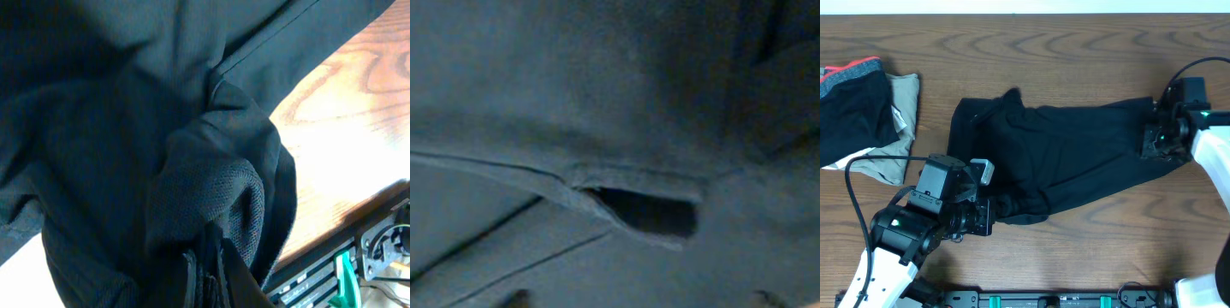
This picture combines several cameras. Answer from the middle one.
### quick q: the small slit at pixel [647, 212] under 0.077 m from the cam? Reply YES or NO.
NO

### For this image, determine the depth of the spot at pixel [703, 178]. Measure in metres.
0.144 m

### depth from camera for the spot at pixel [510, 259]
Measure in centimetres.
16.6 cm

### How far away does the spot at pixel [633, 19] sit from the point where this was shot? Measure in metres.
0.143 m

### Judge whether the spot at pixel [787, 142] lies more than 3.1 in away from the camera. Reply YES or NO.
YES

